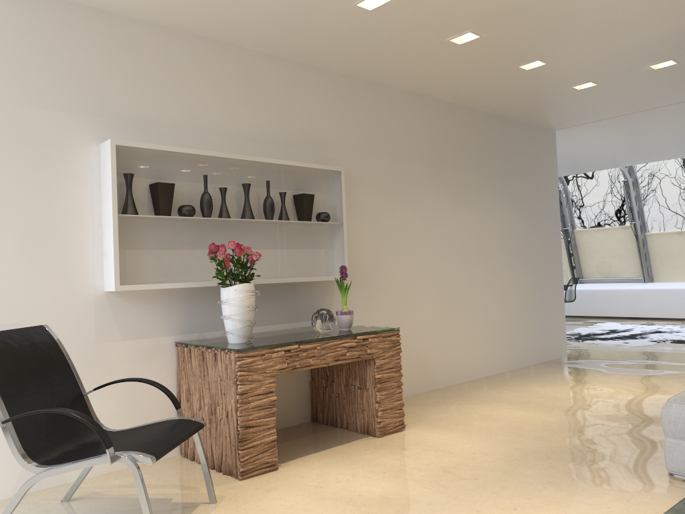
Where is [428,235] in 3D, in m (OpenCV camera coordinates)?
(0.85, -0.21, 5.84)

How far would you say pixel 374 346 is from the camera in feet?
13.6

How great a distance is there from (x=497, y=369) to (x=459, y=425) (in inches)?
88.7

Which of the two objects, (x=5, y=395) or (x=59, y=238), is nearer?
(x=5, y=395)

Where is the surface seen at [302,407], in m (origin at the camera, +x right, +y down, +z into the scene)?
(-0.31, 1.19, 4.69)

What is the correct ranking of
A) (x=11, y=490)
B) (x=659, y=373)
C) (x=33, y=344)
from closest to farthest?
1. (x=33, y=344)
2. (x=11, y=490)
3. (x=659, y=373)

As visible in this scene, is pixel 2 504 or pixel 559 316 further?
pixel 559 316

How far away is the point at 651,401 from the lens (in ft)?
16.1

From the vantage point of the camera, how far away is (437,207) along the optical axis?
5.95 m

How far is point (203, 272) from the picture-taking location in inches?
156

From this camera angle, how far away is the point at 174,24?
4.03m

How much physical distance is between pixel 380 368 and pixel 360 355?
0.22 m

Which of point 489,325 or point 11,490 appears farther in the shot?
point 489,325

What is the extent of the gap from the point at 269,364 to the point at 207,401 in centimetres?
48

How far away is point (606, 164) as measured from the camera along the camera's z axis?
10516 millimetres

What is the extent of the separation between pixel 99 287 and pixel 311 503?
6.02 feet

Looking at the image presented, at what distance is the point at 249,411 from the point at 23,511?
4.09 ft

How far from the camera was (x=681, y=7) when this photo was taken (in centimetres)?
409

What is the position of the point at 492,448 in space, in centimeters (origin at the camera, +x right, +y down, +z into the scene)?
(97, 123, 383)

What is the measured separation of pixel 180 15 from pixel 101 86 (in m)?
0.70

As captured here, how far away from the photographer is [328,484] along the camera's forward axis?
328 cm

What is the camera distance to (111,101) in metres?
3.78

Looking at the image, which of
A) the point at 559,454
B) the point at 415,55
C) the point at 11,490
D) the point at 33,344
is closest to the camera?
the point at 33,344
